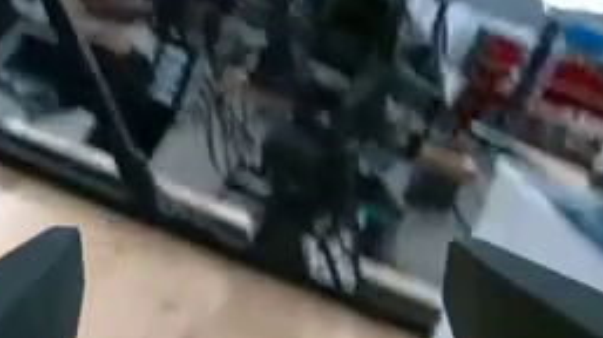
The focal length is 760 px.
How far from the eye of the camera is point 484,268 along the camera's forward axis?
0.328 ft

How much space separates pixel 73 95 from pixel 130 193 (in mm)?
114

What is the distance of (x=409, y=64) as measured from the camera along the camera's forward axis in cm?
59.0

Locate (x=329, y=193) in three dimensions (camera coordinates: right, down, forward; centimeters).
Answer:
(2.4, 2.4, 74.7)

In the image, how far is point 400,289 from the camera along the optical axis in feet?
2.64

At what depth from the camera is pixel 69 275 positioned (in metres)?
0.10

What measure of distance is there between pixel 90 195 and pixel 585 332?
0.72m

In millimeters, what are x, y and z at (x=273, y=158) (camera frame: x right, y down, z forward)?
(-30, -10, 740)

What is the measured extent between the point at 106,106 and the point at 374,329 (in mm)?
337

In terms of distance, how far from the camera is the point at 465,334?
10.5 cm

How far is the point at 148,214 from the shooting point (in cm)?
75.6

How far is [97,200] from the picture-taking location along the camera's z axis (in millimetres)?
759

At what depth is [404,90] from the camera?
58.6 centimetres

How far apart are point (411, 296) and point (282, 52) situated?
336 millimetres

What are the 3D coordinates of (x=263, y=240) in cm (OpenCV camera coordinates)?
(-4.0, 7.1, 76.1)

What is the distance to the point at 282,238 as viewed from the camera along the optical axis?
29.93 inches
